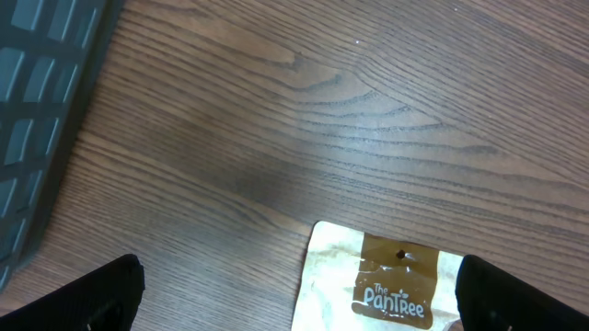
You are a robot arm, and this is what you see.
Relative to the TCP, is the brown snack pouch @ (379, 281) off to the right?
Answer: yes
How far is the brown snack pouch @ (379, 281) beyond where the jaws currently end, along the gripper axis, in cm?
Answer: 12.2 cm
